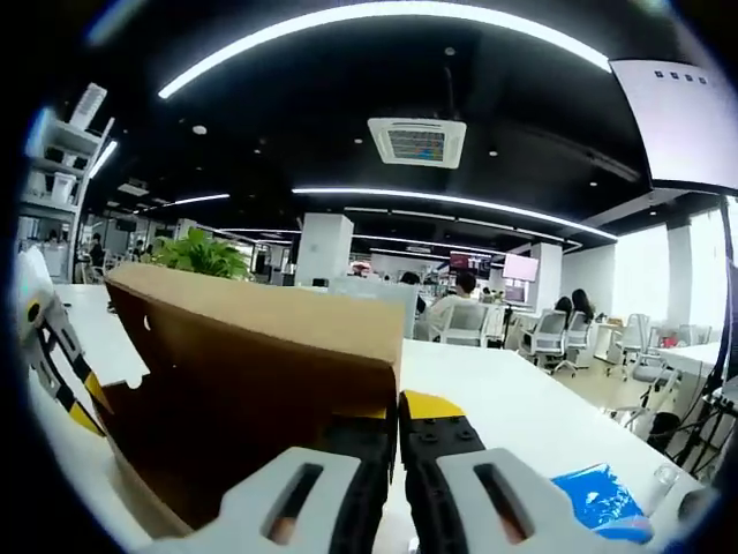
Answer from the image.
Determine whether pixel (424, 163) is positioned at a distance of less than 1.6 m from the camera. -> no
Could you figure out which of pixel (400, 476) and pixel (430, 172) is farther away? -> Pixel (430, 172) lies farther out.
From the camera's point of view, is pixel (462, 309) more than 4.9 m away? -> no
Estimate depth: pixel (429, 146). (in m) A rough figure will do. -> Pixel (429, 146) sits about 2.3 m away.
